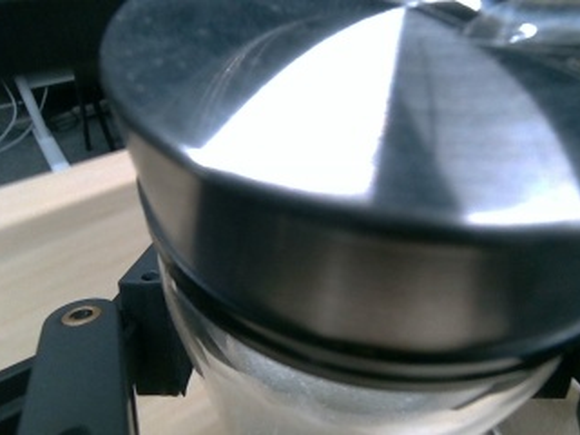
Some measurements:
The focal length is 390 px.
How far into the scene is the spot at <35, 305>, counting from the camera?
1) 2.6in
2) 9.7in
3) 5.0in
2) 9.7in
Which has the larger depth value, the spot at <107, 183> or the spot at <133, 234>?
1) the spot at <107, 183>
2) the spot at <133, 234>
1) the spot at <107, 183>
From this vantage point, how far off is the spot at <22, 330>?
1) 17.7in
2) 9.1in
2) 9.1in
Need to know if the spot at <87, 182> is further from the camera than the spot at <6, 176>.
1) No
2) Yes
1) No
The spot at <116, 240>: more than 27in from the lens or not?
1) Yes
2) No
2) No
